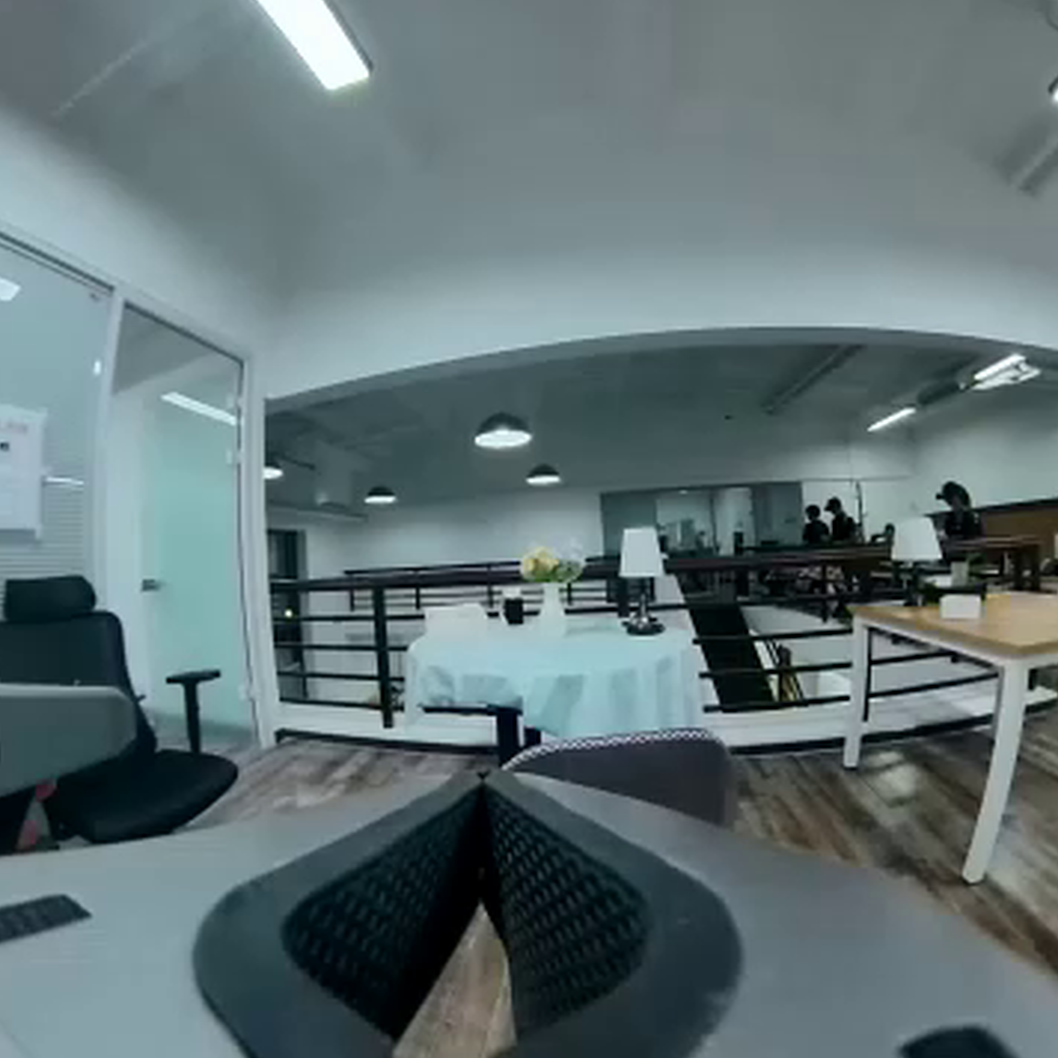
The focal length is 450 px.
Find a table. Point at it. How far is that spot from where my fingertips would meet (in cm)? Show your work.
Where the fingertips would meet: pixel (460, 758), depth ≈ 10.7 cm
Table: pixel (563, 664), depth ≈ 120.4 cm
Forward = object depth - fingertip depth = 120.4 - 10.7 = 109.7 cm
Right of the fingertips ≈ 21.3 cm
Down from the fingertips ≈ 27.0 cm
Distance = √(forward² + right² + down²) = √(109.7² + 21.3² + 27.0²) = 115.0 cm
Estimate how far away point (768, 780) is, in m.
1.650
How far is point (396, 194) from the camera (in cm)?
244.0
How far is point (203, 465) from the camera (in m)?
2.428
